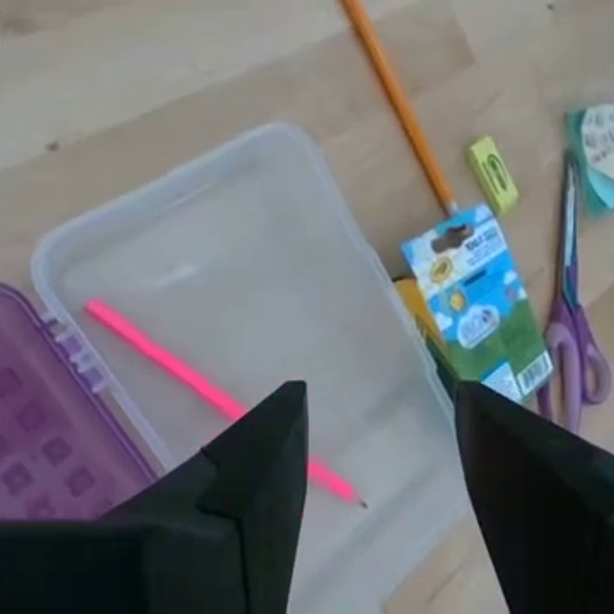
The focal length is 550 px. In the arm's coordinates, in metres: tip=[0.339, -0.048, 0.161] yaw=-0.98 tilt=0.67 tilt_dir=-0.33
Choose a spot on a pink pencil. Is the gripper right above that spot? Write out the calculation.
Pink pencil: pixel (113, 321)
Where the gripper would land: (168, 365)
Error right in the picture ≈ -0.023 m
Error up in the picture ≈ 0.020 m
Picture right, in the arm's axes = (cos(yaw), sin(yaw)) = (cos(-0.98), sin(-0.98)) = (0.557, -0.830)
Picture up, in the arm's axes = (-sin(yaw), cos(yaw)) = (0.830, 0.557)
Move = error right × picture right + error up × picture up = -0.023 × (0.557, -0.830) + 0.020 × (0.830, 0.557) = (0.004, 0.030) m
New position = tip + move = (0.339, -0.048) + (0.004, 0.030) = (0.343, -0.018) m
Distance to move = √(0.004² + 0.030²) = 0.030 m
Lined up (within 0.02 m)? 0.030 ≥ 0.02, so no
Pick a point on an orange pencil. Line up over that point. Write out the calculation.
Orange pencil: pixel (370, 45)
Where the gripper would land: (168, 365)
Error right in the picture ≈ 0.111 m
Error up in the picture ≈ 0.176 m
Picture right, in the arm's axes = (cos(yaw), sin(yaw)) = (cos(-0.98), sin(-0.98)) = (0.557, -0.830)
Picture up, in the arm's axes = (-sin(yaw), cos(yaw)) = (0.830, 0.557)
Move = error right × picture right + error up × picture up = 0.111 × (0.557, -0.830) + 0.176 × (0.830, 0.557) = (0.208, 0.006) m
New position = tip + move = (0.339, -0.048) + (0.208, 0.006) = (0.547, -0.042) m
Distance to move = √(0.208² + 0.006²) = 0.208 m
Lined up already (within 0.02 m)? 0.208 ≥ 0.02, so no
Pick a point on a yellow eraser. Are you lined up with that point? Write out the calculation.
Yellow eraser: pixel (485, 156)
Where the gripper would land: (168, 365)
Error right in the picture ≈ 0.193 m
Error up in the picture ≈ 0.125 m
Picture right, in the arm's axes = (cos(yaw), sin(yaw)) = (cos(-0.98), sin(-0.98)) = (0.557, -0.830)
Picture up, in the arm's axes = (-sin(yaw), cos(yaw)) = (0.830, 0.557)
Move = error right × picture right + error up × picture up = 0.193 × (0.557, -0.830) + 0.125 × (0.830, 0.557) = (0.211, -0.091) m
New position = tip + move = (0.339, -0.048) + (0.211, -0.091) = (0.550, -0.139) m
Distance to move = √(0.211² + (-0.091)²) = 0.230 m
Lined up (within 0.02 m)? 0.230 ≥ 0.02, so no
